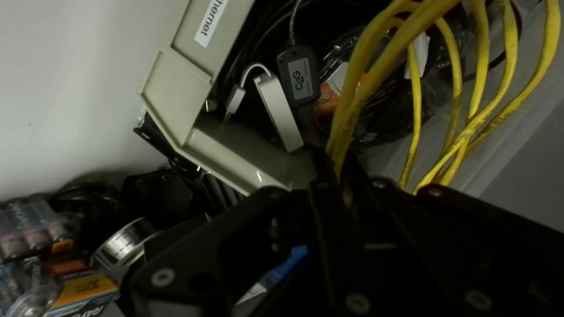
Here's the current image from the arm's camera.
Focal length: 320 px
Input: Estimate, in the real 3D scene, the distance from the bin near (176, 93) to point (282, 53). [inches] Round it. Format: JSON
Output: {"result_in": 4}
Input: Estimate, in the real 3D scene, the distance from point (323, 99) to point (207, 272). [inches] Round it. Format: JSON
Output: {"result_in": 10}
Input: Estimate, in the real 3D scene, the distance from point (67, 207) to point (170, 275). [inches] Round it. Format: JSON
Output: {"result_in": 11}
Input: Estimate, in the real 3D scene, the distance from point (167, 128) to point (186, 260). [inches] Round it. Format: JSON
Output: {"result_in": 8}
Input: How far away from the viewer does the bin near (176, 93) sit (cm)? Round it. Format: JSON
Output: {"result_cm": 25}
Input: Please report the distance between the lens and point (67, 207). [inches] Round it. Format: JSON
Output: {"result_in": 12}
